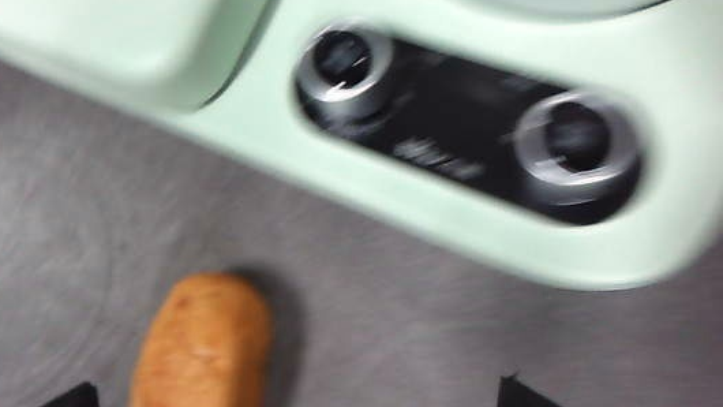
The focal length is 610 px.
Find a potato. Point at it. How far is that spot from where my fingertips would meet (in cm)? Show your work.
Where the fingertips would meet: pixel (302, 401), depth ≈ 12.3 cm
Potato: pixel (199, 372), depth ≈ 24.8 cm
Forward = object depth - fingertip depth = 24.8 - 12.3 = 12.5 cm
Right of the fingertips ≈ -4.0 cm
Down from the fingertips ≈ 1.8 cm
Straight-line distance = sqrt(forward^2 + right^2 + down^2) = sqrt(12.5^2 + (-4.0)^2 + 1.8^2) = 13.2 cm
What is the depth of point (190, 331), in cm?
25.4
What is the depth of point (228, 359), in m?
0.248
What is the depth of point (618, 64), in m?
0.219
